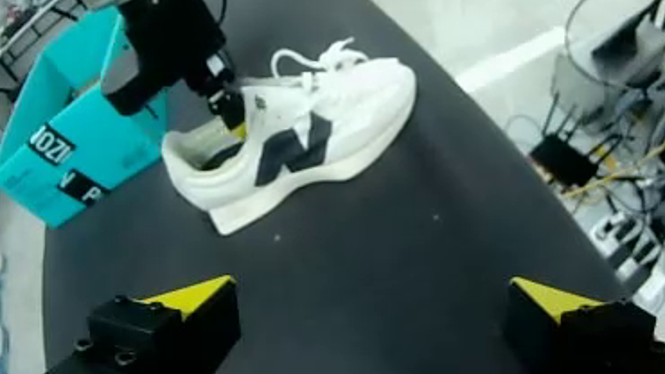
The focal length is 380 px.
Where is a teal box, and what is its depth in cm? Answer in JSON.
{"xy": [69, 148], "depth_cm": 39.9}
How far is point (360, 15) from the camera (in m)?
0.599
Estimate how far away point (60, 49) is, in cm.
62.1
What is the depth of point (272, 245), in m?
0.379
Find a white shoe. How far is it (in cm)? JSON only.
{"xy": [320, 124], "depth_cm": 38.0}
